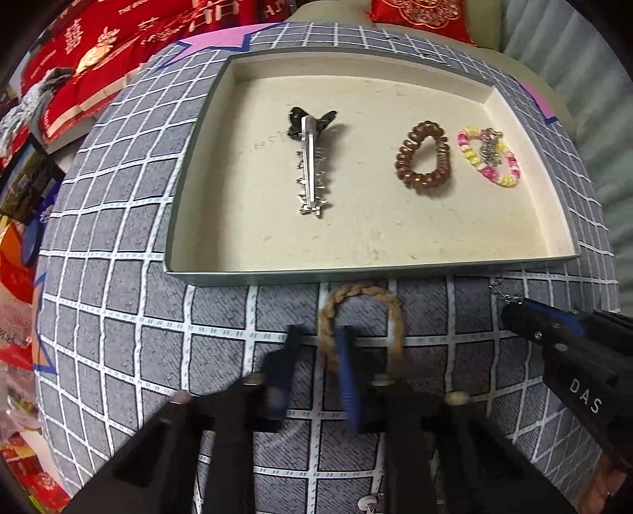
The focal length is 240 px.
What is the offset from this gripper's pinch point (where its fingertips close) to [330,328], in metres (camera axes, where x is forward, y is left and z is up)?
(-0.002, -0.006, 0.004)

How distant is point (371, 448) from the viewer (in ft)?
0.370

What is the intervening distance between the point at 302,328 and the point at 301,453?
0.076 m

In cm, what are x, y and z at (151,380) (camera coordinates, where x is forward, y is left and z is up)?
(11.7, 10.7, -7.0)

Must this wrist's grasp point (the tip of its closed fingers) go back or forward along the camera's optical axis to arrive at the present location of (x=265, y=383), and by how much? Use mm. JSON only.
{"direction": "back", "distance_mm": 51}

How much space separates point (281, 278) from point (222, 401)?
66mm

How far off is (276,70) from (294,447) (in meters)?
0.294

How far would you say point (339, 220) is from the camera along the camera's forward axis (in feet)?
0.464

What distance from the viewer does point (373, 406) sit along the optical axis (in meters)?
0.070

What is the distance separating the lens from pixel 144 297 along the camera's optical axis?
12.9cm

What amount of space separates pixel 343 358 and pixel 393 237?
0.078m

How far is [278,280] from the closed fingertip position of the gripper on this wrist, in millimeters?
37

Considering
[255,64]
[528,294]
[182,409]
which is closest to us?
[182,409]

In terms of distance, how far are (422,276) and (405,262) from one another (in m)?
0.013

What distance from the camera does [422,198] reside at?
148 mm

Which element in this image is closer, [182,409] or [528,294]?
[182,409]

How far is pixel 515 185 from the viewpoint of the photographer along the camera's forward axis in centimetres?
15.5

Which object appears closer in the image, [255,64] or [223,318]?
[223,318]

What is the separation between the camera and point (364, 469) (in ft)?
0.357

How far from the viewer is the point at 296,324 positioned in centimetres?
13.0

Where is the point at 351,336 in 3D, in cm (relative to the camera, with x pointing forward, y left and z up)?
(11.1, -1.5, -3.1)

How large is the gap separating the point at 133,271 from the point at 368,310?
0.157 metres

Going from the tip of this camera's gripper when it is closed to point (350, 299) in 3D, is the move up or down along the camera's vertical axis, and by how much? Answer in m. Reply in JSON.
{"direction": "up", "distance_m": 0.019}

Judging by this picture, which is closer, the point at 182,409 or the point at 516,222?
the point at 182,409

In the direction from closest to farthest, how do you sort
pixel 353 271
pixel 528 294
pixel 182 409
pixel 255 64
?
pixel 182 409, pixel 353 271, pixel 528 294, pixel 255 64

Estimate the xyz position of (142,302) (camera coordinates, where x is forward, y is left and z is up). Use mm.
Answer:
(129, 116, -21)

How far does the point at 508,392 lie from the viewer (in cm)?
12.0
